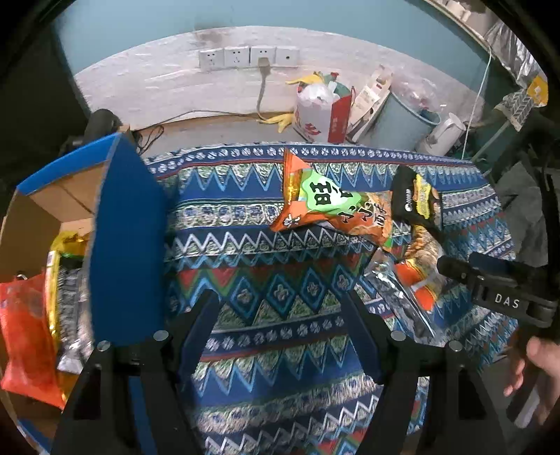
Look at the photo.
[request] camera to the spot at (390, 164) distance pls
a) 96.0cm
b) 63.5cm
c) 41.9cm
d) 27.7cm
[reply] d)
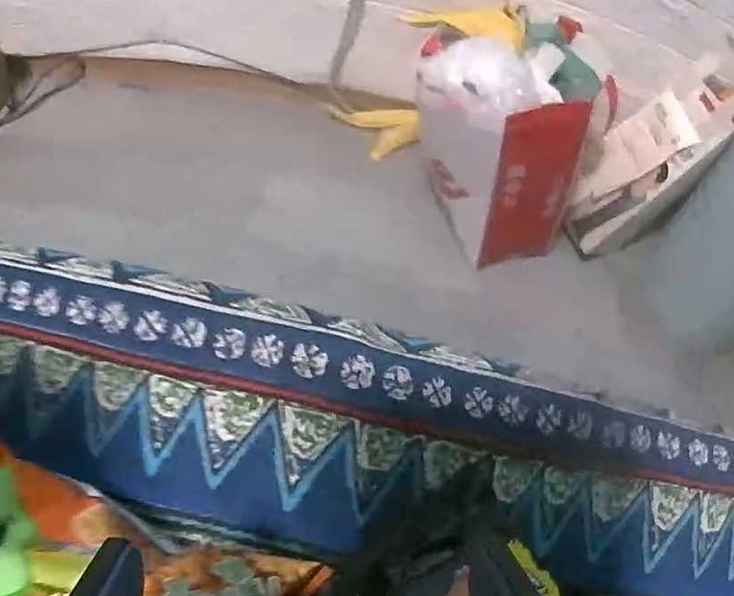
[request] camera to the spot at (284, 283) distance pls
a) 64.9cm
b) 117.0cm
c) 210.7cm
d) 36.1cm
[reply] a)
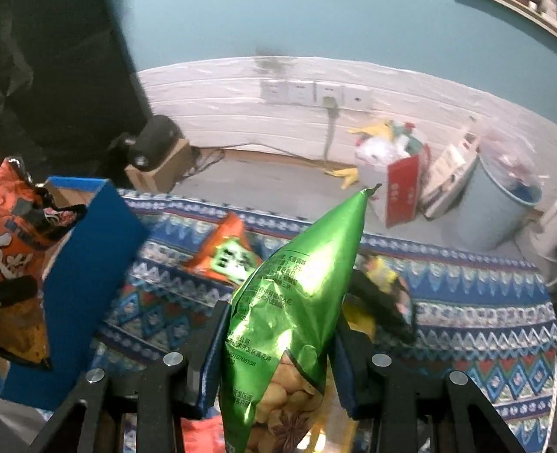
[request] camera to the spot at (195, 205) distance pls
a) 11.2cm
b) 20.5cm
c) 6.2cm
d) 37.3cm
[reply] d)
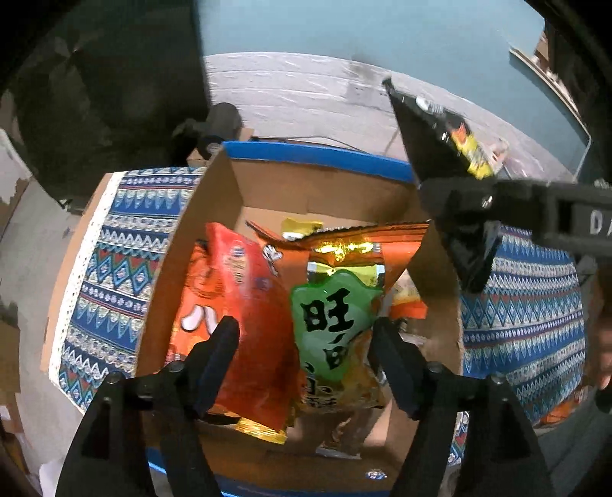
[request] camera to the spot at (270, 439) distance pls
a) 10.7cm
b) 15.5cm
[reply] b)
